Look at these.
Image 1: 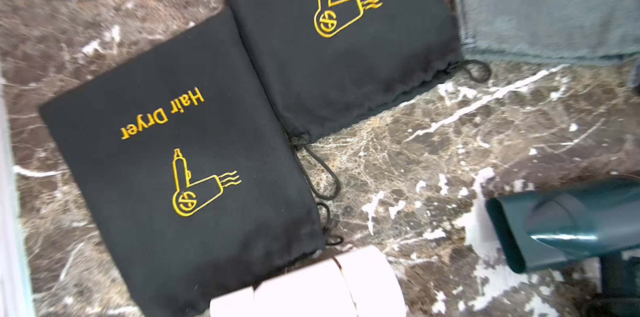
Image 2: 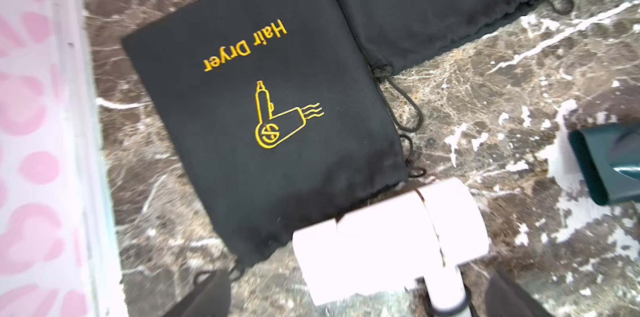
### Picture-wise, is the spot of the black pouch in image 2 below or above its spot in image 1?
above

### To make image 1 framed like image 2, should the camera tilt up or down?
down

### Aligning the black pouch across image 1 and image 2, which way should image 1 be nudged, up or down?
up

